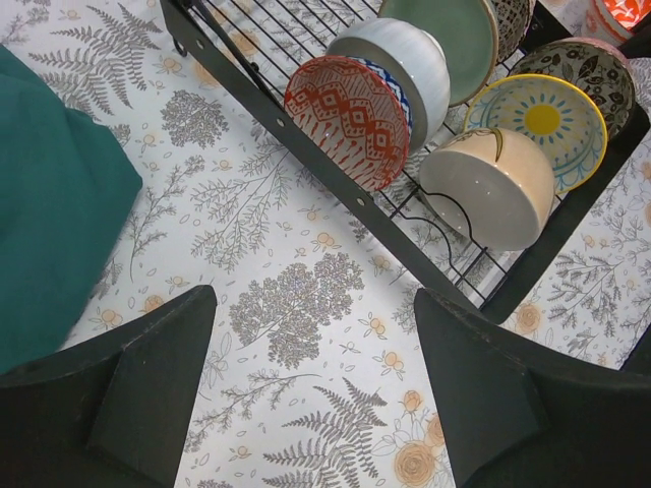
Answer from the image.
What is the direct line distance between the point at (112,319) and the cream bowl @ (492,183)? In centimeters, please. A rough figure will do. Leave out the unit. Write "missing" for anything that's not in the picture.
33

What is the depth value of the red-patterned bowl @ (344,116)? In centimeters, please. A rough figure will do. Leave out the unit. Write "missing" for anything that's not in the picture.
32

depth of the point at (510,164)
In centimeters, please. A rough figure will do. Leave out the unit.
29

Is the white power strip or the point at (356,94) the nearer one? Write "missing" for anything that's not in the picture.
missing

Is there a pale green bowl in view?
yes

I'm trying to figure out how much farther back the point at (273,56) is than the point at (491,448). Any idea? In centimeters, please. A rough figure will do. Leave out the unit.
32

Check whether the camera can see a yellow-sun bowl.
yes

